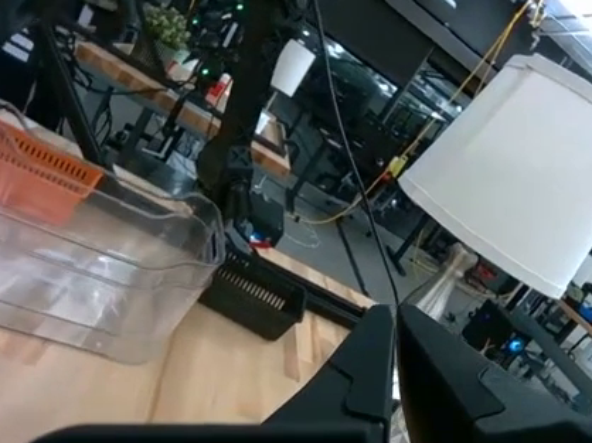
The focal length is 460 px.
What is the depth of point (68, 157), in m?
0.563
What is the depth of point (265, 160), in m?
1.816
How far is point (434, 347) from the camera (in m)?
0.082
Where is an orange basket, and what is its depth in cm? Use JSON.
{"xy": [4, 167], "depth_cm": 51.9}
